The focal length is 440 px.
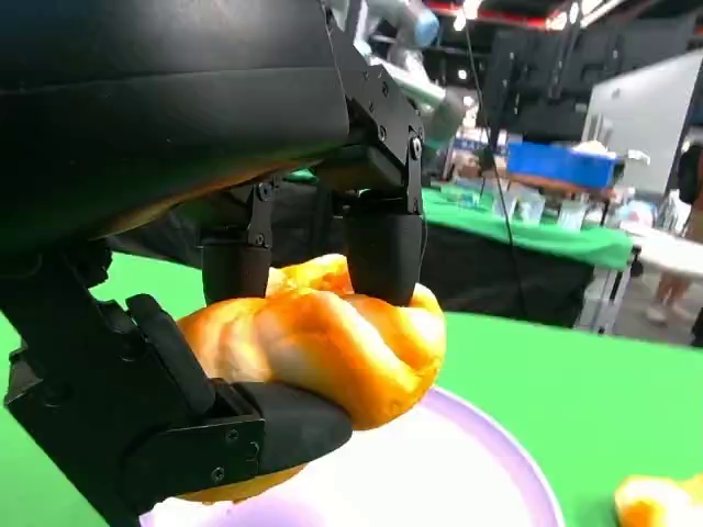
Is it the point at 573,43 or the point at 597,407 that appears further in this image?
the point at 573,43

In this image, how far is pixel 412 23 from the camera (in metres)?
1.626

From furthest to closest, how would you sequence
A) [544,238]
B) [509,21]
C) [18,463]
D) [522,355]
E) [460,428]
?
[509,21] → [544,238] → [522,355] → [460,428] → [18,463]

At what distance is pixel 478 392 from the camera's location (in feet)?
1.157

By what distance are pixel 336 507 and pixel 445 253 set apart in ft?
2.421

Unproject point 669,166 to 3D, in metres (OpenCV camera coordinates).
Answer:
(0.794, -0.253, 1.088)

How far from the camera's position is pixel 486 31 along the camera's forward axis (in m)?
4.371

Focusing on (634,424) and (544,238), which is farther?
(544,238)

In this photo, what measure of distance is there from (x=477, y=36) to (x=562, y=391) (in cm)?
481.9

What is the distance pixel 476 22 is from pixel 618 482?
4.957 m

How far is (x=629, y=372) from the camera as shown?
439 millimetres

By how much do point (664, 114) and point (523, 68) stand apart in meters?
1.245

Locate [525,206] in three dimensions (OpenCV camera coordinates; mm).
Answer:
(357, -124, 917)

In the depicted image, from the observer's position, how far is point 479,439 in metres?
0.261

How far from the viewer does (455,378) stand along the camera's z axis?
370 mm

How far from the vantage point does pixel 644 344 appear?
0.534 metres

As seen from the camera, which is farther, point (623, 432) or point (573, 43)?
point (573, 43)

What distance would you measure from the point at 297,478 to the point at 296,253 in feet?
2.402

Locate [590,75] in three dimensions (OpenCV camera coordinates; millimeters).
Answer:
(1095, -898, 2013)

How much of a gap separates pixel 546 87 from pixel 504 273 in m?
1.675

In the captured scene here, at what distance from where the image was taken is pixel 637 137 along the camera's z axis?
1225 millimetres

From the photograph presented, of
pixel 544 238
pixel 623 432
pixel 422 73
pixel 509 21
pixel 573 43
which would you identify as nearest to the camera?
pixel 623 432

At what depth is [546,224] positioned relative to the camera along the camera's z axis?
2.985 ft
